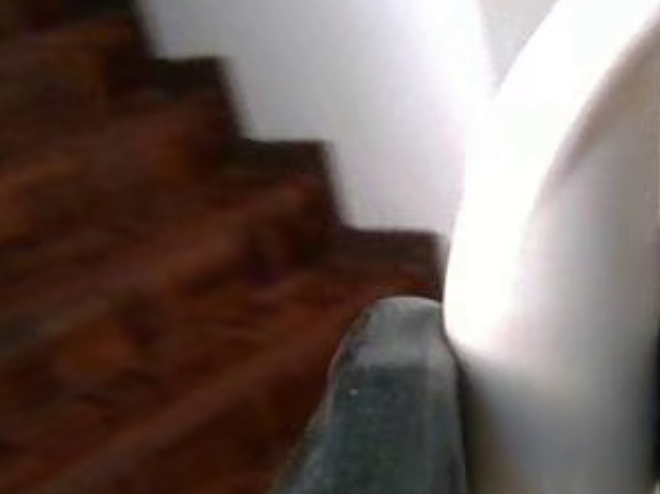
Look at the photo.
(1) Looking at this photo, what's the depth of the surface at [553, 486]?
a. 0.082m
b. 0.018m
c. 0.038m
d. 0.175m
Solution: a.
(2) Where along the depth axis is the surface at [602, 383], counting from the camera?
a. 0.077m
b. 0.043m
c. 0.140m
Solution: a.
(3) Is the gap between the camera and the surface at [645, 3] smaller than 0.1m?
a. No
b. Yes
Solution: b.
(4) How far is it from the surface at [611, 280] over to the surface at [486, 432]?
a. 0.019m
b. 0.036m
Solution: a.
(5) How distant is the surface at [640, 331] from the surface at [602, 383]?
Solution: 0.006m
